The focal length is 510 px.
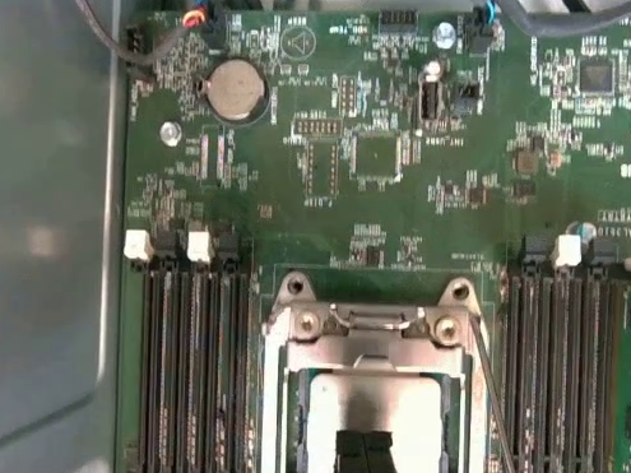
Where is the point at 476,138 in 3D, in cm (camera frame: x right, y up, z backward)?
(5.5, 3.3, -17.1)

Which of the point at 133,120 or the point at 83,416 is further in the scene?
the point at 133,120

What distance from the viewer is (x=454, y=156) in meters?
0.172

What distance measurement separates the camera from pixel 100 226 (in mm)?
172

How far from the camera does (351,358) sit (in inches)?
6.50

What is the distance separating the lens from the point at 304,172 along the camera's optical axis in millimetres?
176

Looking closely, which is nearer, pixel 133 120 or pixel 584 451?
pixel 584 451

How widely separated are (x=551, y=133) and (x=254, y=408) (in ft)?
0.452

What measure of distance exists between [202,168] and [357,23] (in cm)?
7.4

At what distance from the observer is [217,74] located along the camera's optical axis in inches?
6.92

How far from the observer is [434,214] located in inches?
6.74

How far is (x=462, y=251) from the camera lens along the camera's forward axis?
16.9 centimetres

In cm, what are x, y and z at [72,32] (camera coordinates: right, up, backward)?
(-7.2, 6.0, -15.4)

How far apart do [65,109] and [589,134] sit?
16.6 centimetres

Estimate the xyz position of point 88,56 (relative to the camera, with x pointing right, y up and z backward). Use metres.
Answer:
(-0.071, 0.056, -0.163)

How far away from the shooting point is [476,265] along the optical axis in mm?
169

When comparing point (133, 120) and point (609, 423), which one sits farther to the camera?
point (133, 120)

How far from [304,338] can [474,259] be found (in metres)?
0.063

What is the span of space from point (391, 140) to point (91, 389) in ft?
0.427

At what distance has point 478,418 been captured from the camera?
0.164 meters

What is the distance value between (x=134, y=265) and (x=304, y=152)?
69 millimetres
